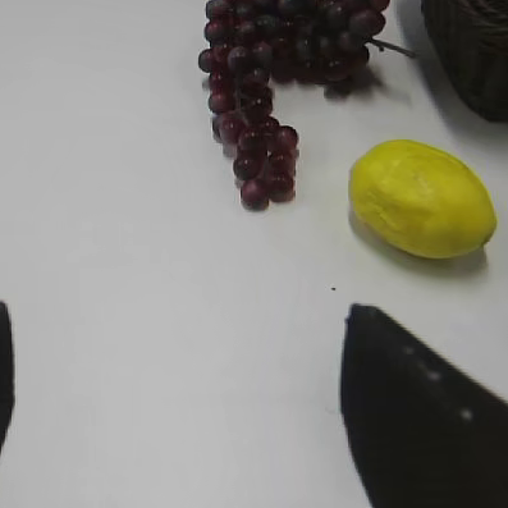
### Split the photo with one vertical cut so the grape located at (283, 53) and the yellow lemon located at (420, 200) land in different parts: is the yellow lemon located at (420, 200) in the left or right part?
right

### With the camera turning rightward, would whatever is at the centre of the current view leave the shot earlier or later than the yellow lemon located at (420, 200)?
earlier

